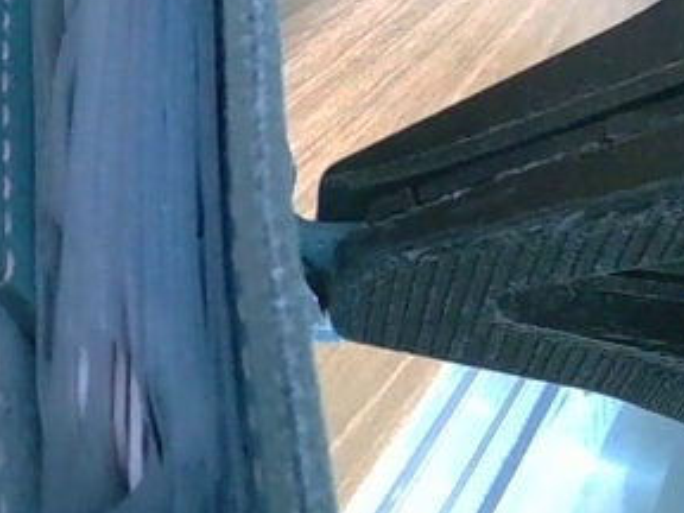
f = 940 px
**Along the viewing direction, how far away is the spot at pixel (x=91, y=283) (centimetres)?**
The camera is 6.1 cm from the spot at pixel (x=91, y=283).

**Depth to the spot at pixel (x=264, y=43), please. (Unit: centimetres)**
The depth is 6.5 cm.

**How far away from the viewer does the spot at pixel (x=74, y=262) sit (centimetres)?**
It's roughly 6.1 cm from the lens.

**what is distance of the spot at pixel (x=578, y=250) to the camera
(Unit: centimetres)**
Close to 8.6 cm.

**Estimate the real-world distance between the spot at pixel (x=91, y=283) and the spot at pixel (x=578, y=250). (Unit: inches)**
Around 1.8 in.

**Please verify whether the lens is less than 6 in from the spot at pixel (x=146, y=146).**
yes

